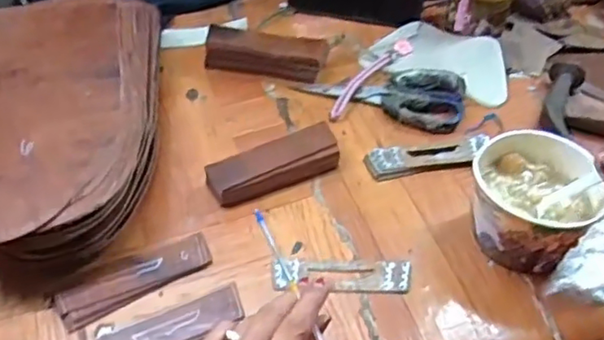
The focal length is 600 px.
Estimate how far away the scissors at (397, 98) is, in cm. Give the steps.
Edges: (289, 87), (465, 87)
Real size parallel to the image plane ≈ 18.4 cm
Size in the image = 465 - 289 = 176 px
Depth = focal length · real size / size in the image = 600 · 18.4 / 176 = 62.7 cm
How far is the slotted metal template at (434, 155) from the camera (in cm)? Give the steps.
Edges: (363, 159), (488, 141)
Real size parallel to the image plane ≈ 11.9 cm
Size in the image = √((488 - 363)² + (159 - 141)²) = 126 px
Depth = focal length · real size / size in the image = 600 · 11.9 / 126 = 56.7 cm
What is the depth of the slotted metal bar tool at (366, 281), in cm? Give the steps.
Edges: (271, 274), (410, 277)
Real size parallel to the image plane ≈ 11.2 cm
Size in the image = √((410 - 271)² + (277 - 274)²) = 139 px
Depth = focal length · real size / size in the image = 600 · 11.2 / 139 = 48.3 cm
